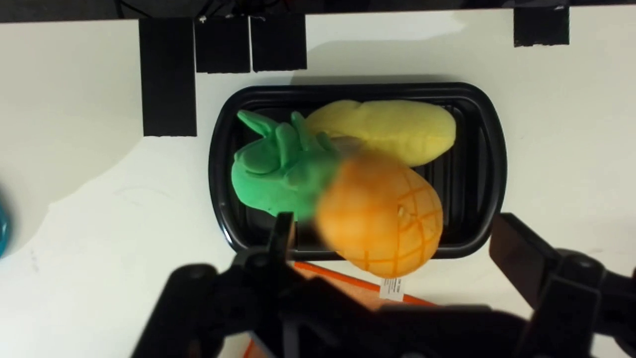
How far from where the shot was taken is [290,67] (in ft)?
1.106

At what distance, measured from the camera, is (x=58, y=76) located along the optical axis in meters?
0.343

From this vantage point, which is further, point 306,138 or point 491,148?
point 491,148

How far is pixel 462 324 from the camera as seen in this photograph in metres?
0.090

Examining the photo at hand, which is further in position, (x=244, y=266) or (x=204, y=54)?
(x=204, y=54)

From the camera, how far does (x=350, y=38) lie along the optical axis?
334 mm

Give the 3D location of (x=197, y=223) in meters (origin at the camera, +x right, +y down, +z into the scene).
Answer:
(-0.119, 0.042, 0.352)

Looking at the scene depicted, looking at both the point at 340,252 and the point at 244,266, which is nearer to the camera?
the point at 244,266

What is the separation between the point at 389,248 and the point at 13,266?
367 millimetres

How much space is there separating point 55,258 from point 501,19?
0.477m

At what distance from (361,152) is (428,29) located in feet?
0.461

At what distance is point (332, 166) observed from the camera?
26.5cm

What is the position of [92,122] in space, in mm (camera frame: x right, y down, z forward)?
(-216, -55, 346)

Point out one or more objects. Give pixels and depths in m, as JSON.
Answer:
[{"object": "yellow plush", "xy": [402, 127], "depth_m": 0.286}, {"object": "tray", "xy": [497, 159], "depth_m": 0.312}]

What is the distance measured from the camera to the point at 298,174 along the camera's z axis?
0.264 metres

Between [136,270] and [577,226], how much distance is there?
428 millimetres

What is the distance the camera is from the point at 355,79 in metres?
0.337

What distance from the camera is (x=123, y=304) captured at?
360 millimetres
